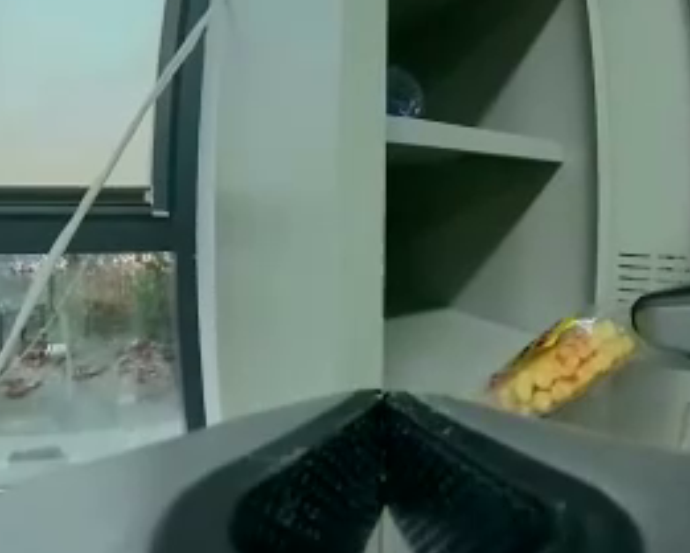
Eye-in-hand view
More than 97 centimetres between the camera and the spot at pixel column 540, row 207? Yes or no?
no
